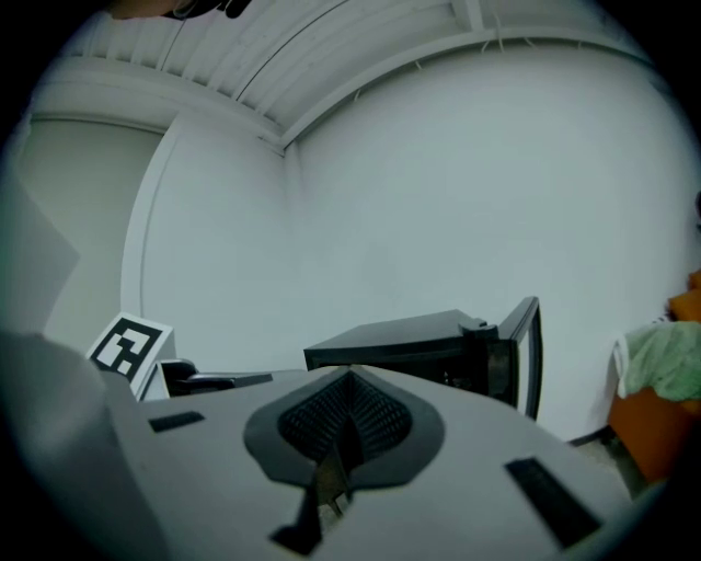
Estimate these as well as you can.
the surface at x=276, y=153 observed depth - 47.8 in
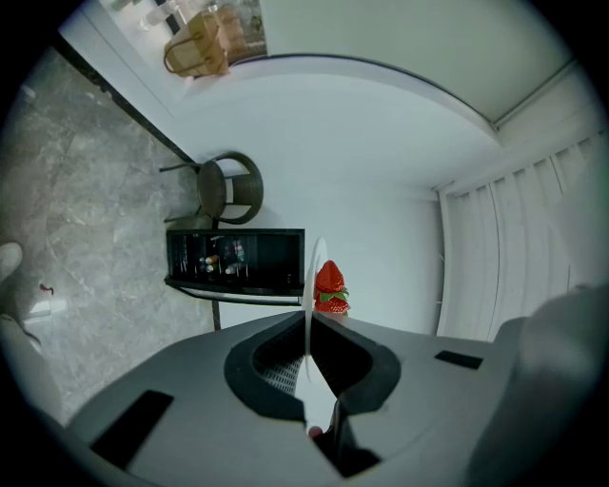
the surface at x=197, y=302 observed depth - 46.6 in
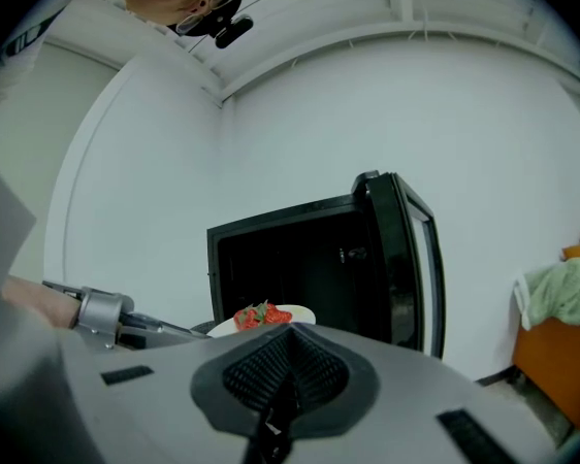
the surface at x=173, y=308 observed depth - 26.8 in
